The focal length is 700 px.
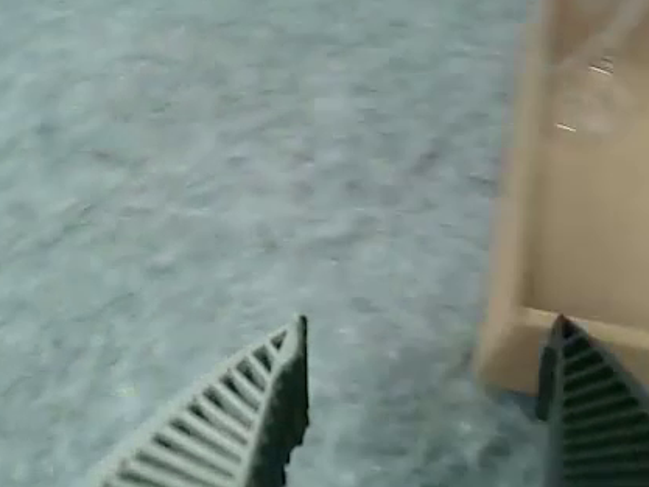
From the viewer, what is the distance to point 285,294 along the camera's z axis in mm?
237

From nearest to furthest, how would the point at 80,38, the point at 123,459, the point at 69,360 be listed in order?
the point at 123,459, the point at 69,360, the point at 80,38

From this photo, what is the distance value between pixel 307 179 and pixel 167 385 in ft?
0.28

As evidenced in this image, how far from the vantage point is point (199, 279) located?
9.49 inches

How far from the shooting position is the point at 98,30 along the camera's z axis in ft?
0.95

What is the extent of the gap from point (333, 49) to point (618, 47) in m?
0.11

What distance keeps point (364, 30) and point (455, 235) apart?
0.10 metres

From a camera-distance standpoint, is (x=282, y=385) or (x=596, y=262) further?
(x=596, y=262)

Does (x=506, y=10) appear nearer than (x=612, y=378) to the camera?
No

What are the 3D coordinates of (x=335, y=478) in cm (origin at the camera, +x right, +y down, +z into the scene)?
(0.3, 7.0, 21.1)

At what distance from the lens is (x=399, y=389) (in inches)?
8.73

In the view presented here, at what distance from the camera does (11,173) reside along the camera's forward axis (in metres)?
0.26

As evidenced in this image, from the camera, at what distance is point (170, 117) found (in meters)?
0.27

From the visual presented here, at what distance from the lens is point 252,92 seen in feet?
0.90

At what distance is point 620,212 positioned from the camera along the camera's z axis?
24.5 cm

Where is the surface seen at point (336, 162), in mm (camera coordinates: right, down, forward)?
(5, -30, 260)

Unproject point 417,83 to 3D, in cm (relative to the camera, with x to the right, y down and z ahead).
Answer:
(3.7, -6.4, 27.5)

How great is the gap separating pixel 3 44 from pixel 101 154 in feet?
0.23

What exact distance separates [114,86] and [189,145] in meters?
0.04

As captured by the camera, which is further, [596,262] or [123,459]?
[596,262]

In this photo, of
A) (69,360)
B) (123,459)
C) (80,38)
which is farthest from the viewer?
(80,38)

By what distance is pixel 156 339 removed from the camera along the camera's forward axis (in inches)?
9.15

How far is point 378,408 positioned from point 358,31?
15.4cm
